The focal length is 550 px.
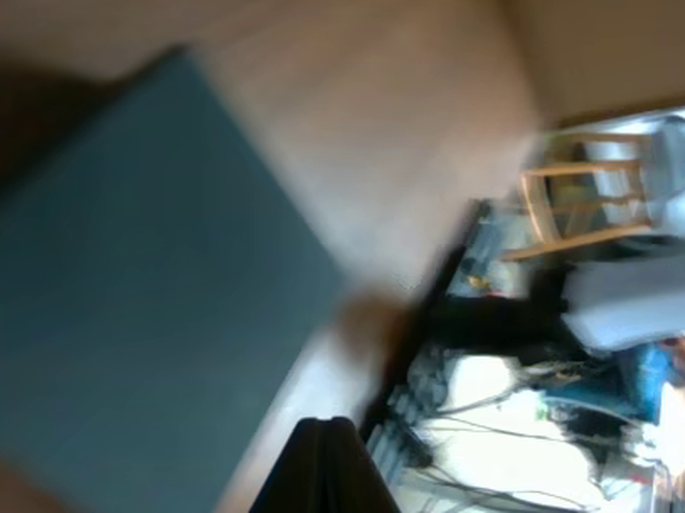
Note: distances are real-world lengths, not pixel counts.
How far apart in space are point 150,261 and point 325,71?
29.2cm

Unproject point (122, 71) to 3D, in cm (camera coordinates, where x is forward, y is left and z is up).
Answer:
(33.8, 13.9, 11.7)

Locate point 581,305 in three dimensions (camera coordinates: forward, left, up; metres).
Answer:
(0.479, -0.208, -0.042)

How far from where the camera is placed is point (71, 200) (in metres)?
0.230

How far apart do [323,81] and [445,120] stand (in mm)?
208

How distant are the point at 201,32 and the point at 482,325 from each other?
375 mm

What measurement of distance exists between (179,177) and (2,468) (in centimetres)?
17.7

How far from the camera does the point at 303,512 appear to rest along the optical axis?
0.204ft

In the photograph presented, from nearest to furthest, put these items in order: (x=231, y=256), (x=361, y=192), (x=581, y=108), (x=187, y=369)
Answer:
(x=187, y=369)
(x=231, y=256)
(x=361, y=192)
(x=581, y=108)

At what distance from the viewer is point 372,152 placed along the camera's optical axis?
531 mm

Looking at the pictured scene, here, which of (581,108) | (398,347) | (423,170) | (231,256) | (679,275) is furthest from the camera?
(581,108)

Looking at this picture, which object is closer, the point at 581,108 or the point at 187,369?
the point at 187,369

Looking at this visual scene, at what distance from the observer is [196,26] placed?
15.04 inches

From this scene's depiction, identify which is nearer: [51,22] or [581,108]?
[51,22]

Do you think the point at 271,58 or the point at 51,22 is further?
the point at 271,58

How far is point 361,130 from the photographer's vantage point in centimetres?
51.9

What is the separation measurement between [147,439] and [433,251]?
1.354ft

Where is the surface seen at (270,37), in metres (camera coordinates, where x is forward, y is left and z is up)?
(0.437, 0.058, 0.176)

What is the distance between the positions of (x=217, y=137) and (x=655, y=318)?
1.214 feet

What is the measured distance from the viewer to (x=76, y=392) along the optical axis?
0.229m

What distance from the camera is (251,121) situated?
41.7 cm

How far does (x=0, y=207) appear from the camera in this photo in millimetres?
210

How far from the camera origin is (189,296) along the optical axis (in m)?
0.272
